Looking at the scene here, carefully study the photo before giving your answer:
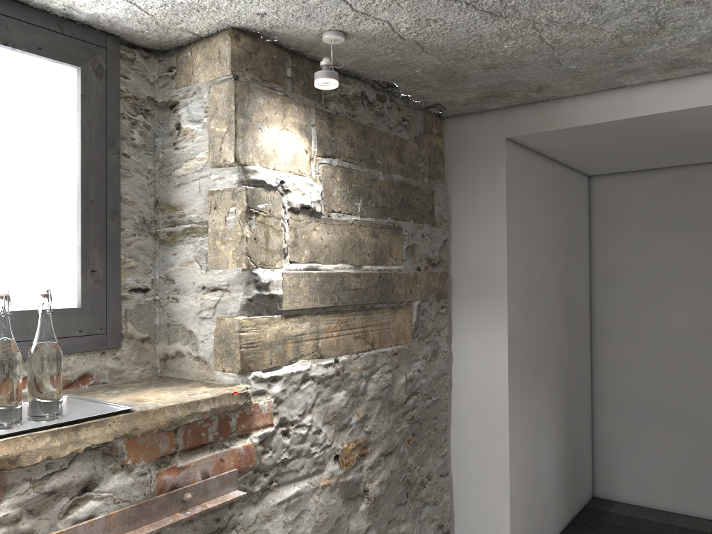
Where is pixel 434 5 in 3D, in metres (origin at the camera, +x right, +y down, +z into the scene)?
(0.22, -0.73, 1.72)

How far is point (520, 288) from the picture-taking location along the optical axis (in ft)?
9.52

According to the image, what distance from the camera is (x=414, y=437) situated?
8.68 ft

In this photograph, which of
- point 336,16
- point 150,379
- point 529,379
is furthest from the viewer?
point 529,379

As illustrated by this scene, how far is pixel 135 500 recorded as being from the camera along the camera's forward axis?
1.50 m

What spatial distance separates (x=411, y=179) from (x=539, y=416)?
1.39 metres

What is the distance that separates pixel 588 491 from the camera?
3.78 metres

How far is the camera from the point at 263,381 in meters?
1.89

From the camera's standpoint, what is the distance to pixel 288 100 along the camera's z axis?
2.02 metres

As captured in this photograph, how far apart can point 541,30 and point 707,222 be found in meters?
2.20

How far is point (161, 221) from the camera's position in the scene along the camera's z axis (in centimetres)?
203

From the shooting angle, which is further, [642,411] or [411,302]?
[642,411]

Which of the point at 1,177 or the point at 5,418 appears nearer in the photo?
the point at 5,418

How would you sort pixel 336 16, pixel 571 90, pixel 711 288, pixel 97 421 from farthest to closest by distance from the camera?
pixel 711 288 > pixel 571 90 > pixel 336 16 > pixel 97 421

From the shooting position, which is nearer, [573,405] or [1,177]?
[1,177]

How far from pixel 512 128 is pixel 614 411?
2.03 metres

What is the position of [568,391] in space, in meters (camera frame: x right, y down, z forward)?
(1.20, 0.70, 3.48)

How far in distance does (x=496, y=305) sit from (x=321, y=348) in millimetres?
1015

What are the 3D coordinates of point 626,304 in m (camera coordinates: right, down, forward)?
(1.64, 0.23, 3.75)

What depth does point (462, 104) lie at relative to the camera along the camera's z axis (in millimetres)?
2729

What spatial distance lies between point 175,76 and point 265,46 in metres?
0.32

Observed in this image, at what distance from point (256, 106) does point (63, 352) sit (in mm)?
917

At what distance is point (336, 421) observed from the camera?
219 cm
